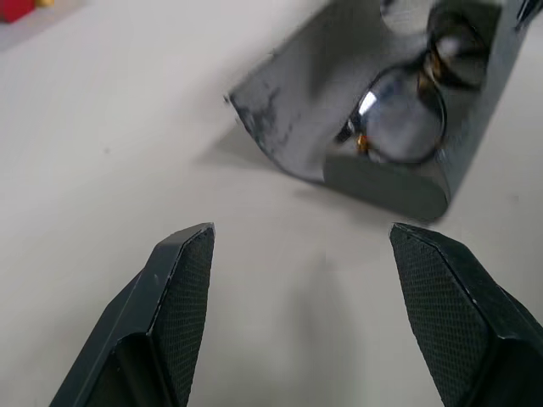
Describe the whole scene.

Two black gripper fingers with textured inner faces reach in from the bottom over a pale, smooth surface. Beyond them, an open grey case holds round glasses at the upper right. A bit of something red and yellow shows in the top left corner.

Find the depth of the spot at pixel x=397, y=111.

18 centimetres

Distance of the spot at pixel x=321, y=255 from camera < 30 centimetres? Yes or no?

Yes

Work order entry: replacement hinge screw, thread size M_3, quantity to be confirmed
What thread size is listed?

The listed thread size is M_3.

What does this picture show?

A pair of glasses rests in an open grey case on a pale surface, with two dark gripper fingers in the foreground.

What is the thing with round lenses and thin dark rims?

It is a pair of glasses.

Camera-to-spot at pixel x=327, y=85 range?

21 centimetres

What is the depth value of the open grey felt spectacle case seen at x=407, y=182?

14 centimetres

